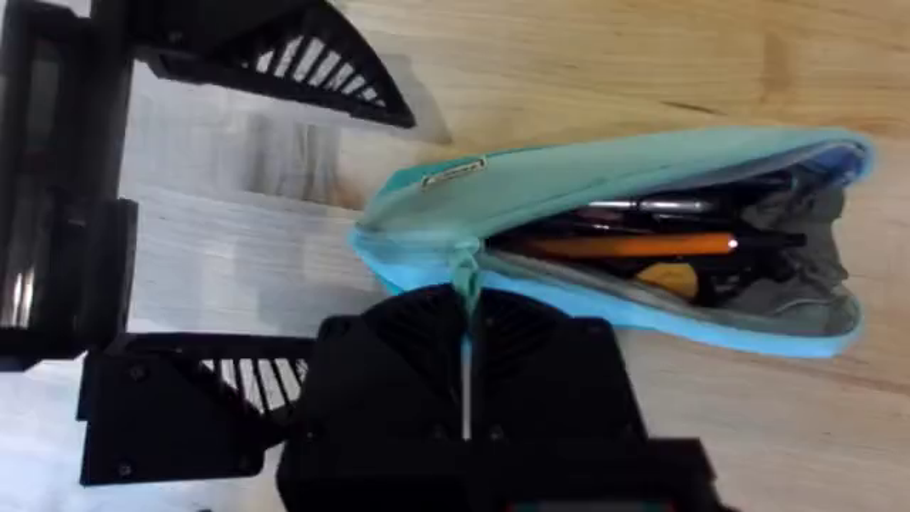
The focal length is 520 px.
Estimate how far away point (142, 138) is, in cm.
31.9
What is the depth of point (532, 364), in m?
0.125
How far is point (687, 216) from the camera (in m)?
0.259
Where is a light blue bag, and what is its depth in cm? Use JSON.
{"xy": [450, 204], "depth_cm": 23.2}
